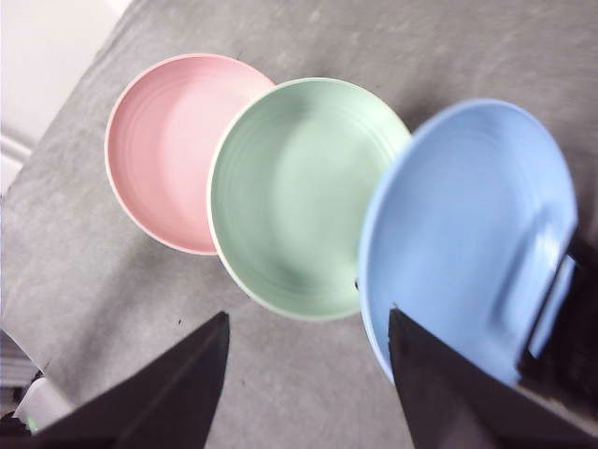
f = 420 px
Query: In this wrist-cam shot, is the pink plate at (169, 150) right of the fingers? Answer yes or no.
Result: No
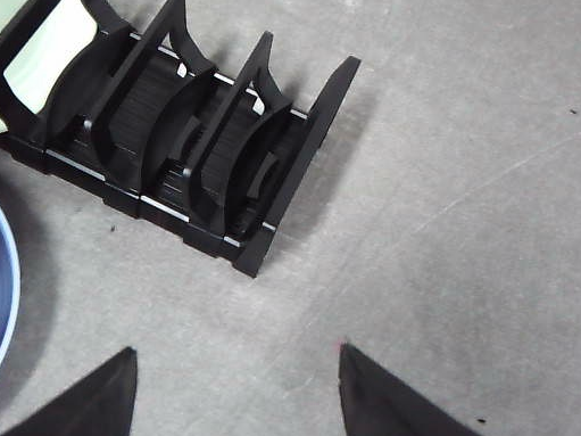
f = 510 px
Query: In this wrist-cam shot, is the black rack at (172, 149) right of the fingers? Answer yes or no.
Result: No
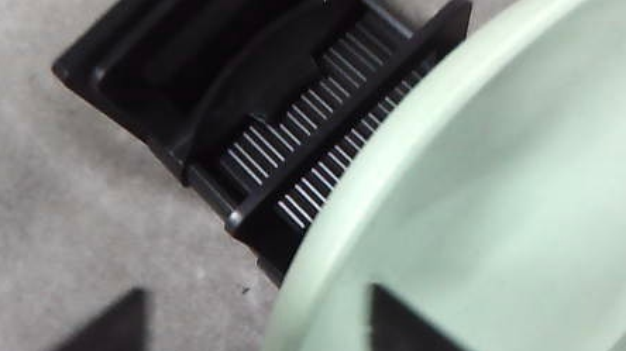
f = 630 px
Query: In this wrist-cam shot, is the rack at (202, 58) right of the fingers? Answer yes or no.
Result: No
